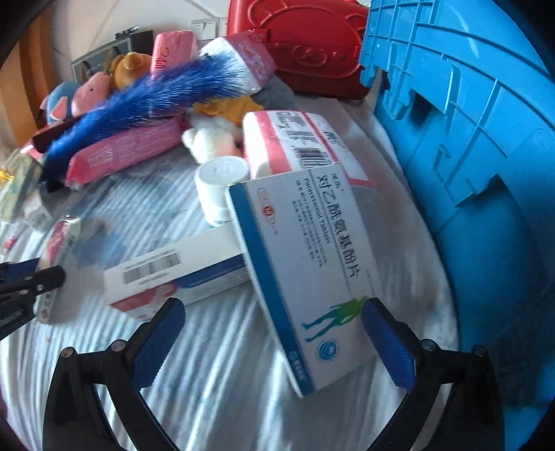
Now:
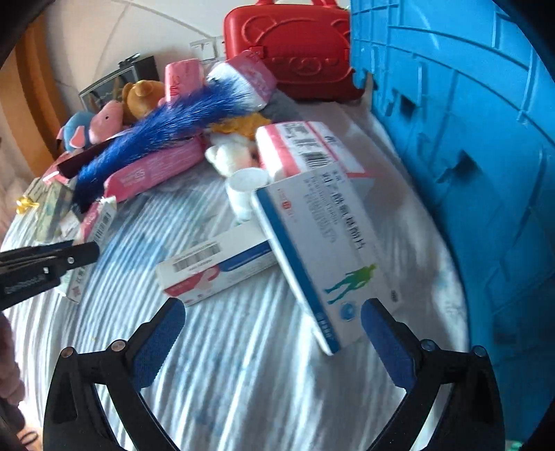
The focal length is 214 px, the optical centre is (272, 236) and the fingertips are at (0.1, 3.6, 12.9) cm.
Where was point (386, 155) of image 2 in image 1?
[387, 163]
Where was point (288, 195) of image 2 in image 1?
[271, 197]
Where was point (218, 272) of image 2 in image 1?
[175, 289]
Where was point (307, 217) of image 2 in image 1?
[292, 229]
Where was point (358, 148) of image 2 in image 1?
[358, 150]
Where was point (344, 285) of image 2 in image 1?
[328, 320]
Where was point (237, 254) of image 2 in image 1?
[200, 270]
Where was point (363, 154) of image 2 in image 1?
[364, 158]
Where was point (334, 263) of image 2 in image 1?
[319, 292]
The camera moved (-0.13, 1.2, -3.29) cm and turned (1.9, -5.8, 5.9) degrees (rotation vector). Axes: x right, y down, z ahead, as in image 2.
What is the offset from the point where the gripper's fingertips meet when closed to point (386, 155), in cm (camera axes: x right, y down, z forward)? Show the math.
Match in image 1: (387, 163)
Lens distortion: too large to triangulate
Estimated depth ~ 23.7 cm
Right of the camera ~ 14.8 cm
Down from the camera ~ -10.5 cm
From the fingertips = (right, down, depth) - fingertips = (14.8, -10.5, 23.7) - (0.1, 3.6, 12.9) = (14.7, -14.1, 10.8) cm
Between the fingers? no
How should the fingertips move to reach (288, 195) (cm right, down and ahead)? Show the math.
Match in image 1: (271, 197)
Lens distortion: too large to triangulate
Estimated depth ~ 13.1 cm
Right of the camera = (x - centre x) * depth / focal length = (288 - 272) * 13.1 / 214 = 1.0 cm
Down from the camera = (y - centre y) * depth / focal length = (195 - 236) * 13.1 / 214 = -2.5 cm
From the fingertips = (right, down, depth) - fingertips = (1.0, -2.5, 13.1) - (0.1, 3.6, 12.9) = (0.9, -6.1, 0.2) cm
Between the fingers? no
